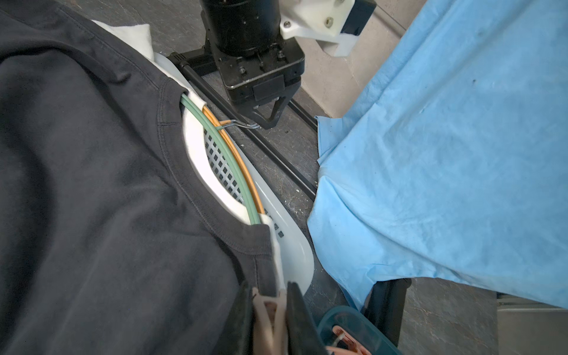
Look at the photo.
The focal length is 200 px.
camera range to the surface at (489,187) (m): 0.227
the surface at (86,24) distance from viewpoint (m): 0.214
distance from the surface at (191,13) to the surface at (47,18) (m): 0.437
distant one of the surface at (47,160), the surface at (474,127): surface at (474,127)
depth to the surface at (47,18) (m): 0.198
the surface at (47,160)–the surface at (251,203) distance (m): 0.154
nearer of the surface at (191,13) and the surface at (251,203): surface at (251,203)
